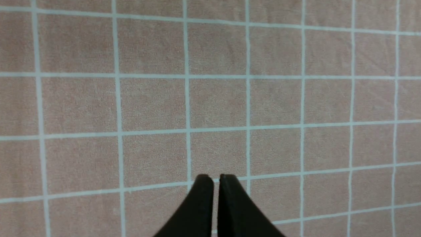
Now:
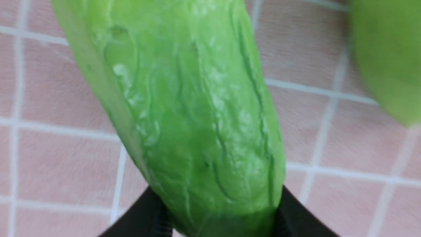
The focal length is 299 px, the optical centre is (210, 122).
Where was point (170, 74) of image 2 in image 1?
out of view
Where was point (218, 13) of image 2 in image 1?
out of view
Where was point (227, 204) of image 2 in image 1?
out of view
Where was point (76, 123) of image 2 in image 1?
out of view
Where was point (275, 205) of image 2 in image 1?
on the gripper
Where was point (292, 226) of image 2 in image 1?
on the gripper
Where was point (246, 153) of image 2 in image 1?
out of view
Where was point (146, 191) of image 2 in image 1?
on the gripper
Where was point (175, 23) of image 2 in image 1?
out of view
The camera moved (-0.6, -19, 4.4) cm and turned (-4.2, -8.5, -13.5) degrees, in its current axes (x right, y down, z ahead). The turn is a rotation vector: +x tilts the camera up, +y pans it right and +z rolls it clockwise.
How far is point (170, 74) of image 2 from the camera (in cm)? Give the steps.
Same point in image 1: out of view, so can't triangulate
Estimated depth: about 7.0 cm
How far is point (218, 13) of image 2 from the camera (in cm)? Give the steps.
Same point in image 1: out of view, so can't triangulate
Estimated depth: about 6.9 cm
